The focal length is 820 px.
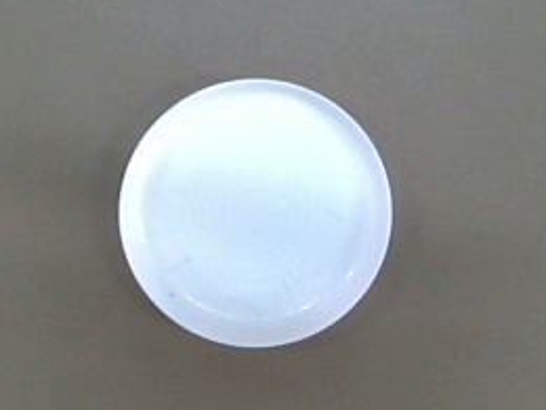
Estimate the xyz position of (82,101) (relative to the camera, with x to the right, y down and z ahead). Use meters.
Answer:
(-0.131, -0.071, 0.551)

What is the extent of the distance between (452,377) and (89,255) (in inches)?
10.80

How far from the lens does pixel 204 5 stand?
0.542 meters

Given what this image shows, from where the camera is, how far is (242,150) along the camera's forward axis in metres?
0.554

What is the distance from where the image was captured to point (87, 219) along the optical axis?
0.567 meters

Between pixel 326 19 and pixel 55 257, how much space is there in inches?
9.86

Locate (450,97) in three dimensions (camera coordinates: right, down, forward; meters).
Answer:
(0.121, -0.074, 0.560)

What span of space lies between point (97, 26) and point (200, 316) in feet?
0.697

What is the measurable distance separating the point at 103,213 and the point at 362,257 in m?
0.182

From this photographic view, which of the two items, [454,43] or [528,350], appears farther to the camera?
[528,350]

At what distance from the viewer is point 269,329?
0.576 m

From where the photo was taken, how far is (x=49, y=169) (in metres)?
0.559

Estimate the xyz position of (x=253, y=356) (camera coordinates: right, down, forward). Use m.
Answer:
(-0.015, 0.108, 0.589)

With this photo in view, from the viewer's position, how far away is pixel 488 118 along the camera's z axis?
56.3 cm

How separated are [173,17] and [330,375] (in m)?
0.276

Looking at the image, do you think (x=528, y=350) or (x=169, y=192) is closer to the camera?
(x=169, y=192)

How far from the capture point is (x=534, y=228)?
0.579 meters

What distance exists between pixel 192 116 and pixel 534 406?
1.063 feet

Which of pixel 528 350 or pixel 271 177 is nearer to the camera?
pixel 271 177

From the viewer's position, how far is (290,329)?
57.5 centimetres

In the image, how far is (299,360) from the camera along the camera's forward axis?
59.1 cm
